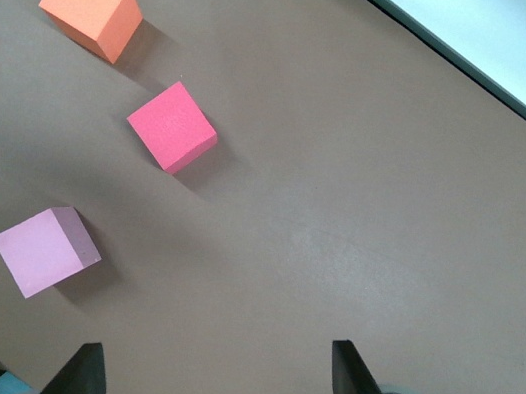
[request] Trimming one side off the image so that the orange block seen at [92, 5] is cut out, which side goes, the left or right?
[reply] left
[request] Suppose the image is mirrored top-to-bottom; is the orange block seen at [92, 5] then positioned lower in it than the purple block seen at [47, 247]?
[reply] yes
[request] To get rid of the purple block seen at [47, 247] with a single half-width crop, which side should I cut away, right or left?
[reply] left
